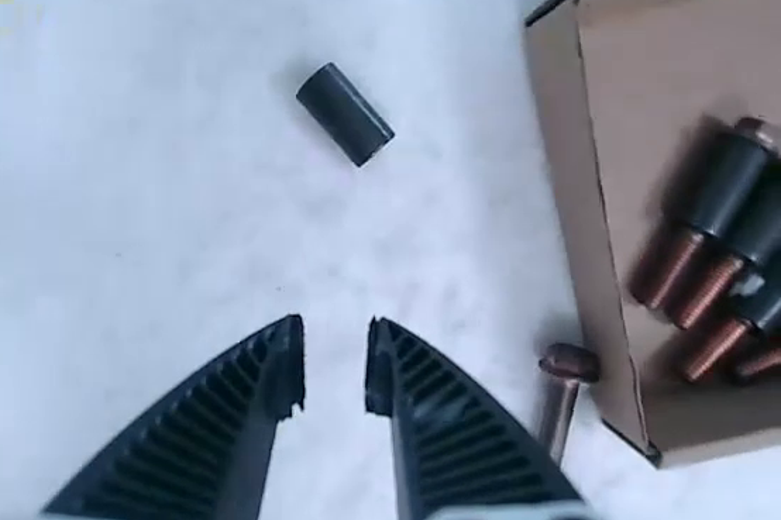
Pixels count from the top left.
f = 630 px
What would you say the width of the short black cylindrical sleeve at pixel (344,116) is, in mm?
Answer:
17 millimeters.
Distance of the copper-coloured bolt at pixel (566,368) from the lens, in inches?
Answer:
9.1 inches.
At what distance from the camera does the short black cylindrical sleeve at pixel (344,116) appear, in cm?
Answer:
22.1 centimeters.
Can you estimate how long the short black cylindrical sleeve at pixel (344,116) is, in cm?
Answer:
3.4 centimeters.
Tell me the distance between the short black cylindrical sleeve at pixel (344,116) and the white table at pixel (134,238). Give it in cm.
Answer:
8.8 centimeters.
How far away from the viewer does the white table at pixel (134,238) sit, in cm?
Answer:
23.3 centimeters.
